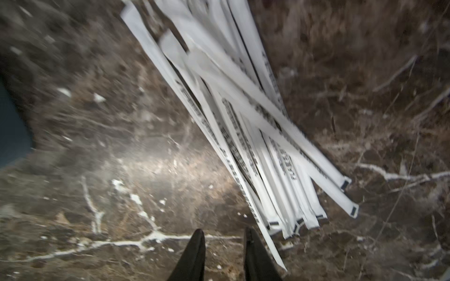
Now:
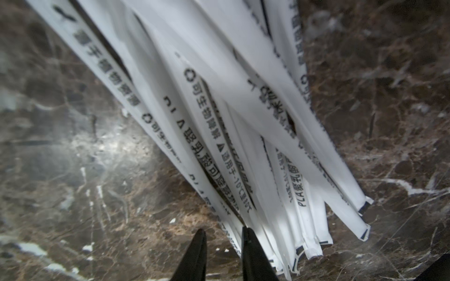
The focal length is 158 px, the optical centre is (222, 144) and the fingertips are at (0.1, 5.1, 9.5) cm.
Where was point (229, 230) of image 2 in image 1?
[248, 196]
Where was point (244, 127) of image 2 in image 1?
[249, 124]
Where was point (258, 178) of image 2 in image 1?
[260, 155]
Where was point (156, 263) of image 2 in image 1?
[199, 220]
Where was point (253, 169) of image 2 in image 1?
[256, 148]
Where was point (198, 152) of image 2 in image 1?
[226, 139]
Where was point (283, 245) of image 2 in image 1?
[285, 212]
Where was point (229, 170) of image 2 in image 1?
[243, 148]
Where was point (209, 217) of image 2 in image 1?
[233, 185]
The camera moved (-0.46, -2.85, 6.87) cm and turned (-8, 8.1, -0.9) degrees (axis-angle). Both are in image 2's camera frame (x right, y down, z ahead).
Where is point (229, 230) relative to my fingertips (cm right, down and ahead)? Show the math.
Match in image 1: (248, 196)
Lens distortion: small
Without the rotation = (248, 196) rotated by (8, -8.1, 0.9) degrees = (224, 172)
Shift in y = 172 - 230 = -58 px
Pixels from centre = 172 - 144 = 28 px
Depth = (focal length · move down - pixels from centre · move ahead) / shift = (158 · (-2.85) - 28 · 6.87) / (-58) = (-450.3 - 192.36) / (-58) = -642.66 / (-58) = 11.1 cm
Right of the camera ≈ 0.5 cm
Down from the camera ≈ 5.6 cm
From the fingertips = (right, down, depth) - fingertips = (0.5, 5.6, 11.1) - (0.1, 5.1, 9.5) = (0.4, 0.5, 1.6) cm
If I closed now, would that point be between the fingertips? maybe
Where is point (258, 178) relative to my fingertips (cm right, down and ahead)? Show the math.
Match in image 1: (260, 155)
Lens distortion: small
Without the rotation = (260, 155) rotated by (8, -8.1, 0.9) degrees = (237, 133)
Shift in y = 133 - 178 = -45 px
Pixels from centre = 133 - 144 = -11 px
Depth = (focal length · move down - pixels from centre · move ahead) / shift = (158 · (-2.85) - (-11) · 6.87) / (-45) = (-450.3 - (-75.57)) / (-45) = -374.73 / (-45) = 8.3 cm
Right of the camera = (x - centre x) · depth / focal length = (258 - 222) · 8.3 / 158 = 1.9 cm
Down from the camera = (y - centre y) · depth / focal length = (178 - 144) · 8.3 / 158 = 1.8 cm
From the fingertips = (right, down, depth) - fingertips = (1.9, 1.8, 8.3) - (0.1, 5.1, 9.5) = (1.8, -3.3, -1.2) cm
If I closed now, would that point be between the fingertips? no
